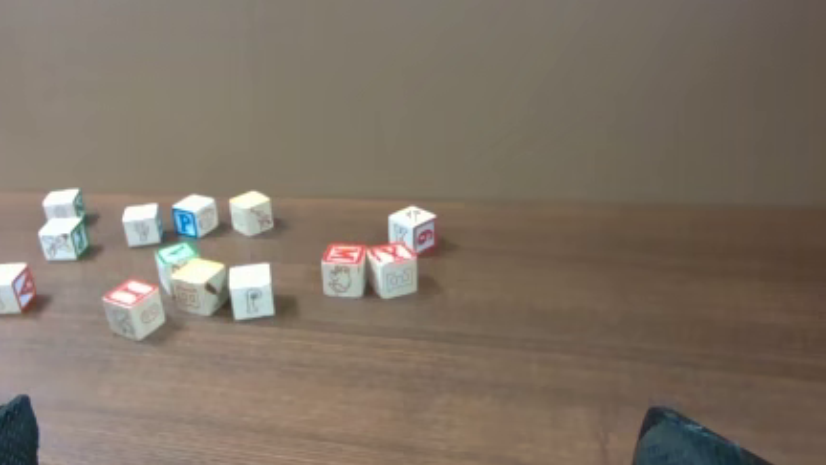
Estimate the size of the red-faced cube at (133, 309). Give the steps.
True span ≈ 4.1 cm
Endpoints: (126, 283), (142, 338)
Apparent span = √((142 − 126)² + (338 − 283)²) = 57 px
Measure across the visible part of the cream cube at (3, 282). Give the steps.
True span ≈ 3.9 cm
Endpoints: (2, 264), (7, 313)
Apparent span = √((7 − 2)² + (313 − 264)²) = 49 px
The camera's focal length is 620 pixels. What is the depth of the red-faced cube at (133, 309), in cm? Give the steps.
Distance from the camera = focal length × true span ÷ apparent span = 620 × 4.1 ÷ 57 = 44.6 cm
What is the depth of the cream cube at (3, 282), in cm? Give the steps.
Distance from the camera = focal length × true span ÷ apparent span = 620 × 3.9 ÷ 49 = 49.3 cm
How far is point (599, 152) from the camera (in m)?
0.58
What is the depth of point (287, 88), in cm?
61.7
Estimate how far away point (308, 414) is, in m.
0.36
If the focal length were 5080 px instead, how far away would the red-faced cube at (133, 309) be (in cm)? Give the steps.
Distance from the camera = focal length × true span ÷ apparent span = 5080 × 4.1 ÷ 57 = 365.4 cm
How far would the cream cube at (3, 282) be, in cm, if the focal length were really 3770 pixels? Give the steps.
Distance from the camera = focal length × true span ÷ apparent span = 3770 × 3.9 ÷ 49 = 300.1 cm
